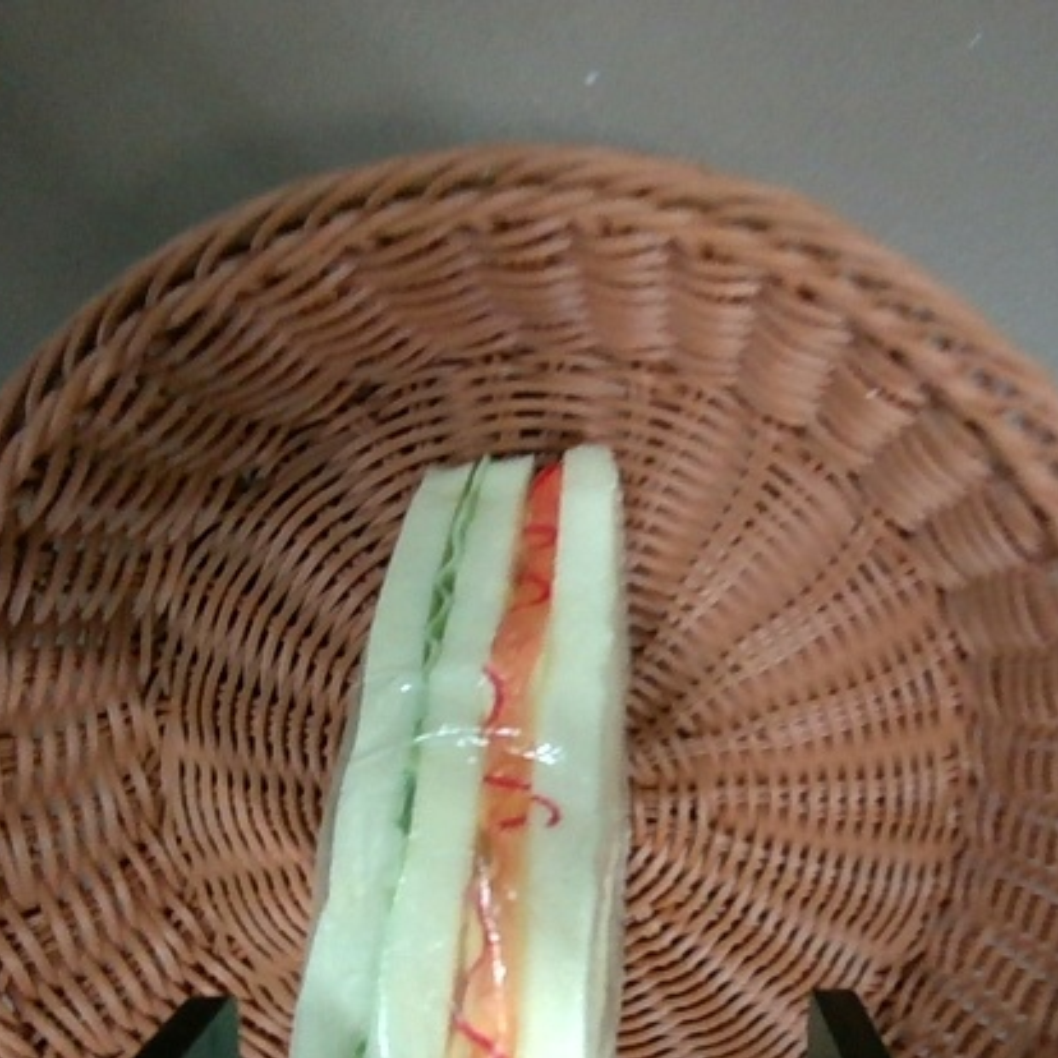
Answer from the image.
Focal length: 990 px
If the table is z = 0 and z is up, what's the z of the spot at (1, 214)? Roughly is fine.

Approximately 0 in

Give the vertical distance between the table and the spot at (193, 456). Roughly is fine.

Approximately 1 in

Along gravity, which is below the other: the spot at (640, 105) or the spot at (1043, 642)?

The spot at (640, 105)

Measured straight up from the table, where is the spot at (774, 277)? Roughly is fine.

Approximately 2 in

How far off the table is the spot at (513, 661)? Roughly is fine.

Approximately 3 in

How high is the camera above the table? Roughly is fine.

Approximately 10 in

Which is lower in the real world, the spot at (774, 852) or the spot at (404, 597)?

The spot at (774, 852)

